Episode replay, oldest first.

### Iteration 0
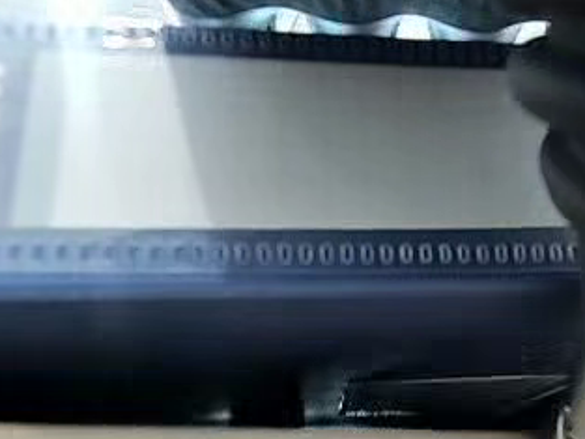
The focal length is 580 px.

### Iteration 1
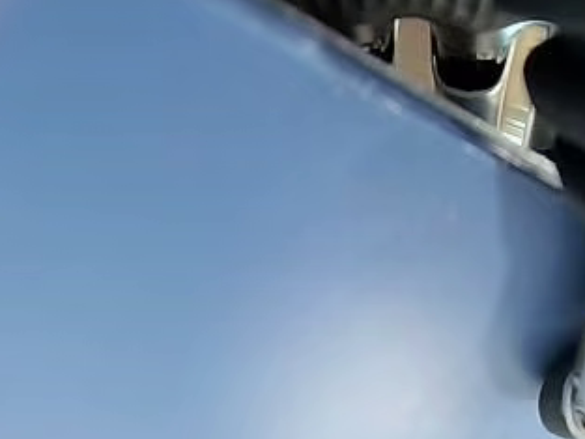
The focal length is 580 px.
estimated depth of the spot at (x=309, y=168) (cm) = 7.9
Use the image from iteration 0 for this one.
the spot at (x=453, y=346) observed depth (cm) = 9.1
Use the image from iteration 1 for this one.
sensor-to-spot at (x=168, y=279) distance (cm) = 8.4
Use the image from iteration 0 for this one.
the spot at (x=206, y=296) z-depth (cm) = 8.0
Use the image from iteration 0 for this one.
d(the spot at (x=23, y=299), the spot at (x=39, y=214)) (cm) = 1.1
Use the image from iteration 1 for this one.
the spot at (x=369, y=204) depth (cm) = 8.2
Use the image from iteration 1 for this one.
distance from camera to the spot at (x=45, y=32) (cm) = 7.1
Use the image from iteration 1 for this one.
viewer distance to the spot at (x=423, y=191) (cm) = 8.2
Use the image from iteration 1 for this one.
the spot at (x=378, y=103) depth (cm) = 7.7
